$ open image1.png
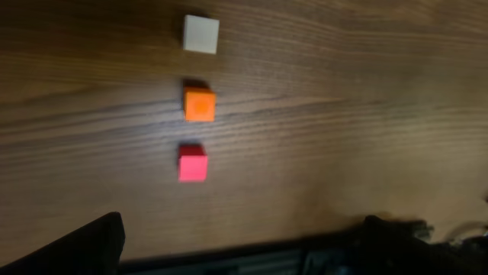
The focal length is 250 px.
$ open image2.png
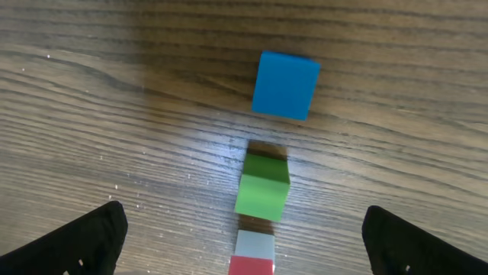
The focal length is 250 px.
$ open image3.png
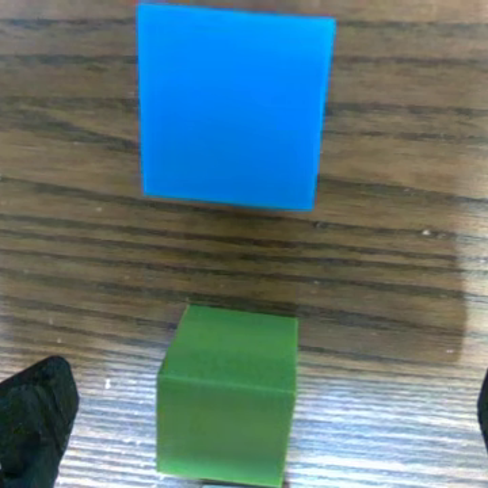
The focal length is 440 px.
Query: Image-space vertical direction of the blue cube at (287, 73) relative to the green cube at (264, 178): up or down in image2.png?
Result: Up
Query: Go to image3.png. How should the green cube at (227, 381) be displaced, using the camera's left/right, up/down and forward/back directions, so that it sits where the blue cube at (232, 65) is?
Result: Right by 3 millimeters / up by 49 millimeters / back by 21 millimeters
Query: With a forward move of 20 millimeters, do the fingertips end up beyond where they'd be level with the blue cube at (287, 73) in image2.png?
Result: No
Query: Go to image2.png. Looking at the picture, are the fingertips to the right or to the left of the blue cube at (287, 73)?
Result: Left
